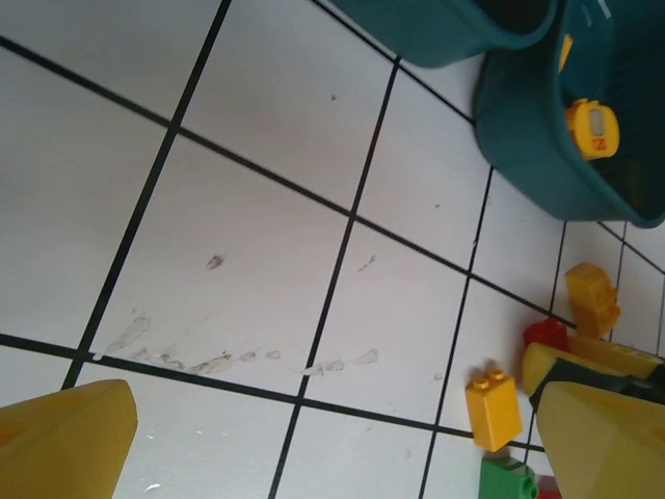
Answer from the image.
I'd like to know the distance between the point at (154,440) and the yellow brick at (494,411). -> 20 cm.
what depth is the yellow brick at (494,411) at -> 26 cm.
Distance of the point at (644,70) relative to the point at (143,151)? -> 40 cm.
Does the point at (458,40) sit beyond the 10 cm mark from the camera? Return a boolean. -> True
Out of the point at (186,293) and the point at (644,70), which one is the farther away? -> The point at (644,70).
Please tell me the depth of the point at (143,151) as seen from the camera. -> 17 cm.
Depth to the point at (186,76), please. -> 18 cm.
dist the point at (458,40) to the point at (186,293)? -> 18 cm.
